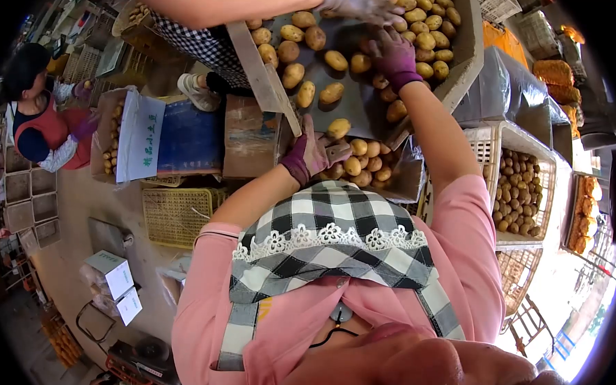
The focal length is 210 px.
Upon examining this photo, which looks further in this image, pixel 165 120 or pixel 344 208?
pixel 165 120

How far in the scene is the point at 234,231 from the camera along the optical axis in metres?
0.29

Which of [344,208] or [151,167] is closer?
[344,208]

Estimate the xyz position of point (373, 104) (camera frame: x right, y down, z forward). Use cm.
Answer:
(16.2, -21.7, 47.7)

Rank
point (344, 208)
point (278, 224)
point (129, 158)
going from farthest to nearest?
point (129, 158), point (344, 208), point (278, 224)

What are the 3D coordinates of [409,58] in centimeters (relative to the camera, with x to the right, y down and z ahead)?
(19.4, -25.3, 31.1)

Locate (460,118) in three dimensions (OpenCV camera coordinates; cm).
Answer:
(57.0, -27.7, 60.7)

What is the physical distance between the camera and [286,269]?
0.19m

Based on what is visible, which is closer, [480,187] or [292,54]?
[480,187]

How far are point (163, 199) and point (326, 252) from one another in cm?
120.9

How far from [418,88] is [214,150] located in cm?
84.1

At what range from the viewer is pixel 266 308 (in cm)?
17.0

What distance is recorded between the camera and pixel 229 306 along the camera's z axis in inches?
6.79

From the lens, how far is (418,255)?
200 millimetres

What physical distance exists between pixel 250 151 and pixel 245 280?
73.0 cm

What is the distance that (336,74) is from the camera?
0.44m

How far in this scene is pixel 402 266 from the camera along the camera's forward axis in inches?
7.58

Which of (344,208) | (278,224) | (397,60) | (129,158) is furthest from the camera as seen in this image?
(129,158)

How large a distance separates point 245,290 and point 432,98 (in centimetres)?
38.6

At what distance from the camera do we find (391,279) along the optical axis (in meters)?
0.18

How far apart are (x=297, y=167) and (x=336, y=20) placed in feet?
1.20

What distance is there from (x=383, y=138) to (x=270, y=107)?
293 mm

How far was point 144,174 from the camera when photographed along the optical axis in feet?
2.64
